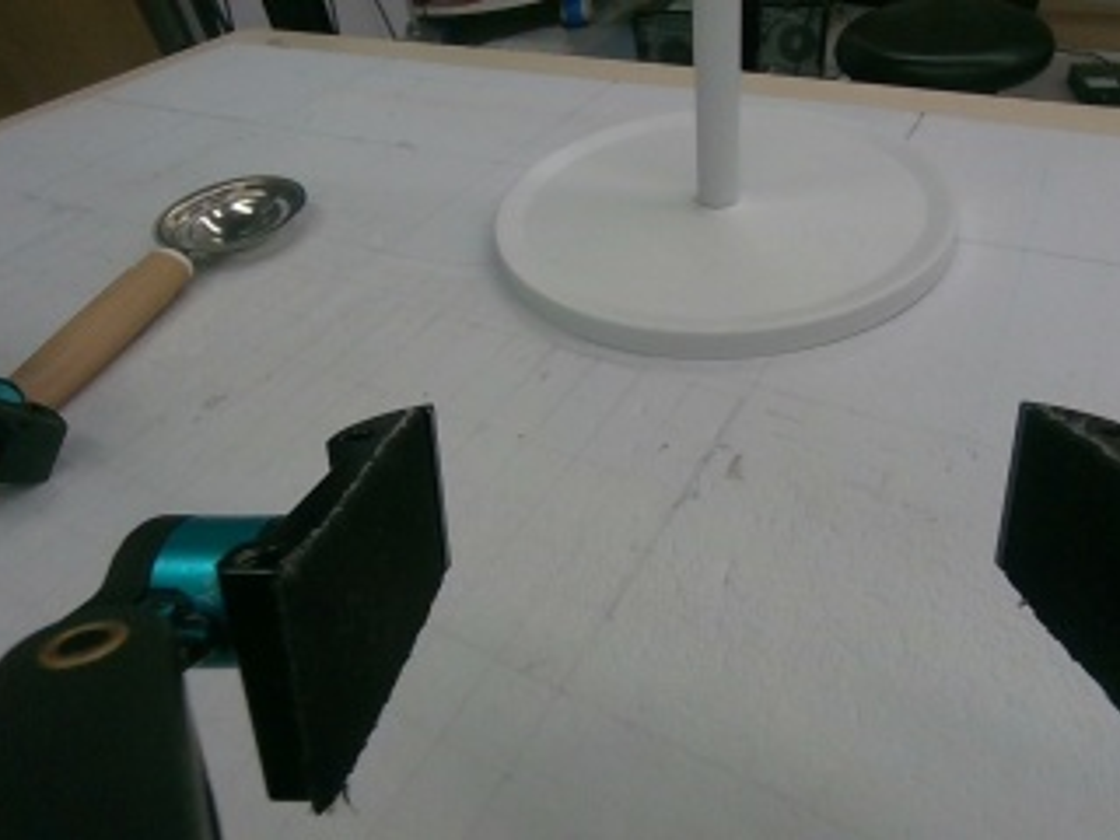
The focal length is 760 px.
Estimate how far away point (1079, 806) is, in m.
0.160
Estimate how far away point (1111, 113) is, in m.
0.406
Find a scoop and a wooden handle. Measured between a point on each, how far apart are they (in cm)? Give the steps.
Scoop: at (232, 211), depth ≈ 38.7 cm
Wooden handle: at (127, 306), depth ≈ 31.5 cm
Difference in the image plane ≈ 5.9 cm
Depth difference = 38.7 − 31.5 = 7.2 cm
Straight-line distance = √(difference in the image plane² + depth difference²) = √(5.9² + 7.2²) = 9.3 cm
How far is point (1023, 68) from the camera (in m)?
1.054
